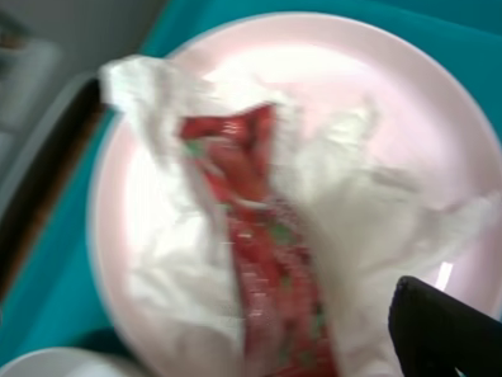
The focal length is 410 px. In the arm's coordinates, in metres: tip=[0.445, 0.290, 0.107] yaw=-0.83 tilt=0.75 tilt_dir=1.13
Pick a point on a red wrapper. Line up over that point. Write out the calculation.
Red wrapper: pixel (287, 343)
Spot straight below the gripper: (247, 282)
Gap right in the image ≈ 0.014 m
Gap up in the image ≈ -0.021 m
Image right, in the arm's axes = (cos(yaw), sin(yaw)) = (cos(-0.83), sin(-0.83)) = (0.675, -0.738)
Image up, in the arm's axes = (-sin(yaw), cos(yaw)) = (0.738, 0.675)
Move = gap right * image right + gap up * image up = 0.014 * (0.675, -0.738) + (-0.021) * (0.738, 0.675) = (-0.006, -0.025) m
Goal = tip + move = (0.445, 0.290) + (-0.006, -0.025) = (0.439, 0.265) m
Distance to move = sqrt((-0.006)^2 + (-0.025)^2) = 0.026 m
Already lined up (within 0.02 m)? 0.026 >= 0.02, so no
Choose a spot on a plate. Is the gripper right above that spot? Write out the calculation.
Plate: pixel (326, 57)
Spot straight below the gripper: (247, 282)
Gap right in the image ≈ 0.033 m
Gap up in the image ≈ 0.100 m
Image right, in the arm's axes = (cos(yaw), sin(yaw)) = (cos(-0.83), sin(-0.83)) = (0.675, -0.738)
Image up, in the arm's axes = (-sin(yaw), cos(yaw)) = (0.738, 0.675)
Move = gap right * image right + gap up * image up = 0.033 * (0.675, -0.738) + 0.100 * (0.738, 0.675) = (0.096, 0.043) m
Goal = tip + move = (0.445, 0.290) + (0.096, 0.043) = (0.541, 0.333) m
Distance to move = sqrt(0.096^2 + 0.043^2) = 0.105 m
Lined up (within 0.02 m)? 0.105 >= 0.02, so no
